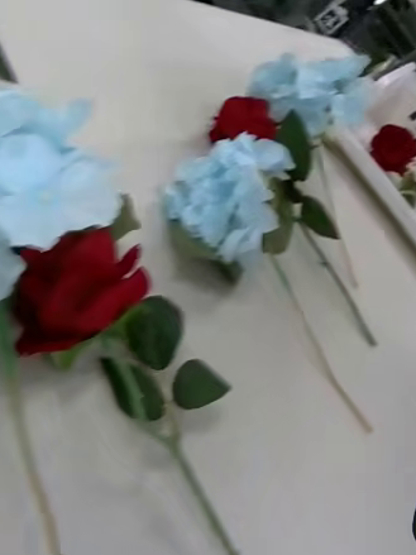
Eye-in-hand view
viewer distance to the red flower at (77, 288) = 27.8 cm
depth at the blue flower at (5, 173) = 22.1 cm
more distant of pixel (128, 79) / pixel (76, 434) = Pixel (128, 79)
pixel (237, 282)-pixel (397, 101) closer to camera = Pixel (237, 282)
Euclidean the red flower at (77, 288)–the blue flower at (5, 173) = 8.0 cm
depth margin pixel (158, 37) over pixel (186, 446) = 22.4 cm
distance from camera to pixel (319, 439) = 44.0 cm
